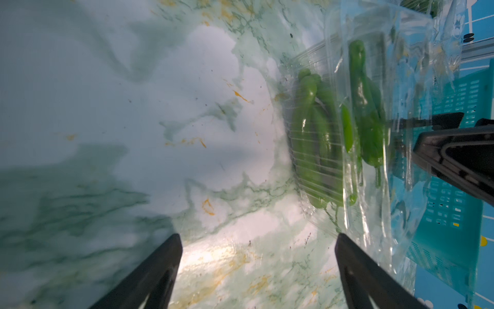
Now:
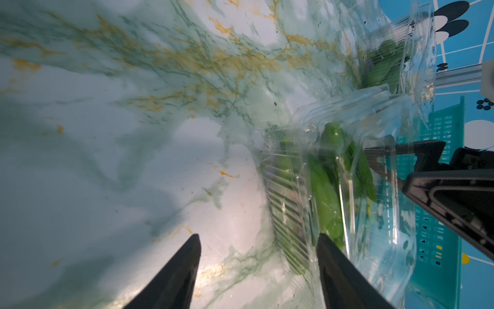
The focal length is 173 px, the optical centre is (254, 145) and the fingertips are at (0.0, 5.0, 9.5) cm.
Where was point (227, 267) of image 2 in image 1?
[240, 193]
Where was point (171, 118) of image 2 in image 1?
[185, 19]
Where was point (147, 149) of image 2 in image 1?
[161, 46]
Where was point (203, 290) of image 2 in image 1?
[216, 210]
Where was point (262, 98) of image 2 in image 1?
[278, 26]
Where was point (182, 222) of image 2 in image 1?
[196, 133]
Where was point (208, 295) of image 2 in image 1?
[221, 216]
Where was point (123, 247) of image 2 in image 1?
[137, 142]
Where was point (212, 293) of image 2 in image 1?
[225, 215]
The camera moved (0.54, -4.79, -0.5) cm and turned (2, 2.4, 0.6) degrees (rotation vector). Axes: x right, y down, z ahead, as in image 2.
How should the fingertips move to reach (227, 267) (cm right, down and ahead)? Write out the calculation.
Same point in image 1: (240, 193)
Lens distortion: small
With the camera's turn undone = (240, 193) rotated by (-2, -2.4, -0.6) degrees = (233, 200)
Parallax in y = 200 − 267 = -67 px
Pixels from centre = 200 − 145 = 55 px
Depth = (focal length × move down − pixels from centre × move ahead) / parallax = (173 × (-4.79) − 55 × (-0.5)) / (-67) = (-828.67 − (-27.5)) / (-67) = -801.17 / (-67) = 12.0 cm
Right of the camera ≈ -1.9 cm
Down from the camera ≈ 7.9 cm
Offset = (right, down, depth) − fingertips = (-1.9, 7.9, 12.0) − (0.0, 5.0, 9.5) = (-1.9, 2.9, 2.5) cm
If I closed now, would that point be between the fingertips? no
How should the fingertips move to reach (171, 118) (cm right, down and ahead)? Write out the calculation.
Same point in image 1: (185, 19)
Lens distortion: small
With the camera's turn undone = (185, 19) rotated by (-2, -2.4, -0.6) degrees = (177, 27)
Parallax in y = 27 − 118 = -91 px
Pixels from centre = 27 − 145 = -118 px
Depth = (focal length × move down − pixels from centre × move ahead) / parallax = (173 × (-4.79) − (-118) × (-0.5)) / (-91) = (-828.67 − 59) / (-91) = -887.67 / (-91) = 9.8 cm
Right of the camera = (x − centre x) × depth / focal length = (171 − 254) × 9.8 / 173 = -4.7 cm
Down from the camera = (y − centre y) × depth / focal length = (118 − 145) × 9.8 / 173 = -1.5 cm
Offset = (right, down, depth) − fingertips = (-4.7, -1.5, 9.8) − (0.0, 5.0, 9.5) = (-4.7, -6.5, 0.3) cm
If I closed now, would that point be between the fingertips? no
